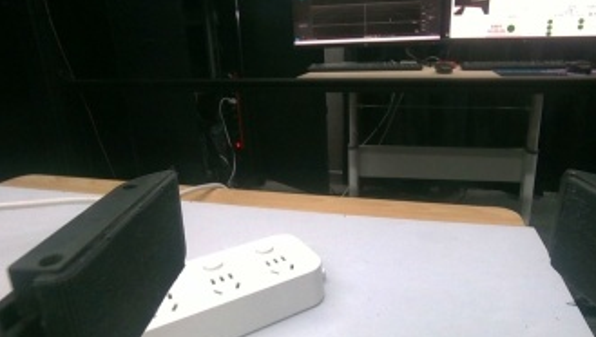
(1) Camera distance of the spot at pixel (274, 173)? Report lengths in cm.
Solution: 243
(2) distance camera the spot at pixel (355, 131)
Report lengths in cm.
Solution: 183
(3) Am I right that the spot at pixel (178, 162) is closer to the camera than the spot at pixel (422, 107), or not? (yes/no)
Solution: Yes.
(4) Which is further into the scene, the spot at pixel (240, 20) or the spot at pixel (26, 153)?
Solution: spot at pixel (240, 20)
(5) I'd like the distance from the camera to the spot at pixel (238, 69). Report lengths in cm.
Solution: 236
(6) Please estimate how far the spot at pixel (355, 131) lies from the spot at pixel (238, 69). Report lengths in cm.
Solution: 92
